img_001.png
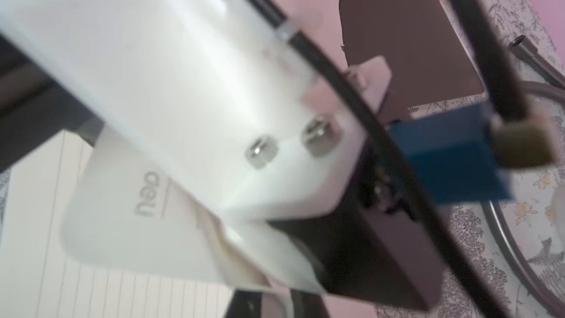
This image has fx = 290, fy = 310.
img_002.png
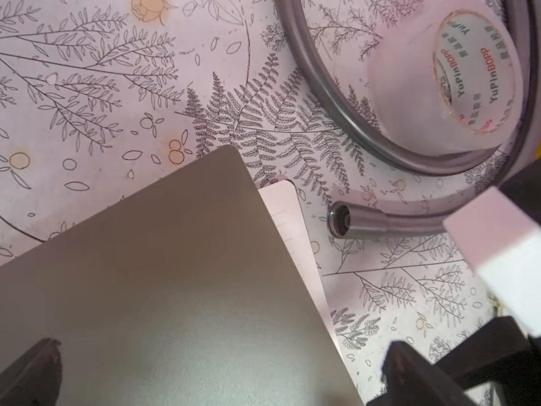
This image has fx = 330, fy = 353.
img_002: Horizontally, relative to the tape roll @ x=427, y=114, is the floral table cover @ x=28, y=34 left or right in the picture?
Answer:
Left.
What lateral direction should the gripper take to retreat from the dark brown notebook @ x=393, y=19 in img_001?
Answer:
Left.
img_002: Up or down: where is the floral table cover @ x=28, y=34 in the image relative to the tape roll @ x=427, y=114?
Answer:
Up.
